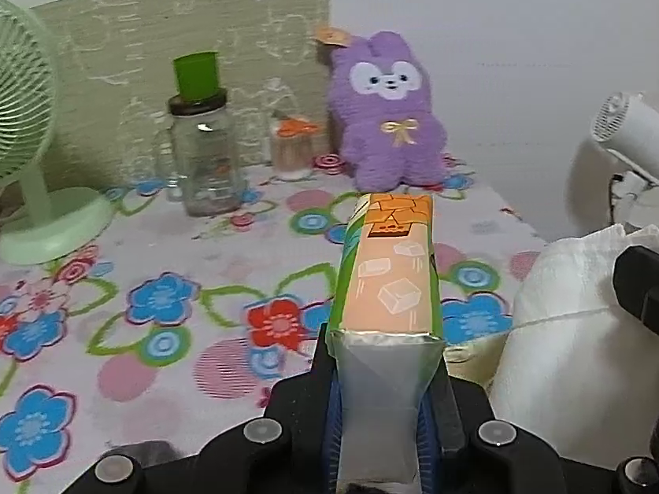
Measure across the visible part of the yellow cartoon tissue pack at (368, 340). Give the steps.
Physical span ≈ 2.3 cm
Endpoints: (326, 340), (442, 340)
Span in pixels = 442 - 326 = 116 px
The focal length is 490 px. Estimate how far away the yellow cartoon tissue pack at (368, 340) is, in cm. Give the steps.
Depth = focal length · physical span / span in pixels = 490 · 2.3 / 116 = 9.7 cm
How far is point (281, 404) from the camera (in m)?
0.086
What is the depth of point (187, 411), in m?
0.316
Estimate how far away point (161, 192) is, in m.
0.630
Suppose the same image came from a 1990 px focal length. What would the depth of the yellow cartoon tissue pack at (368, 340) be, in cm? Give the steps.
Depth = focal length · physical span / span in pixels = 1990 · 2.3 / 116 = 39.5 cm
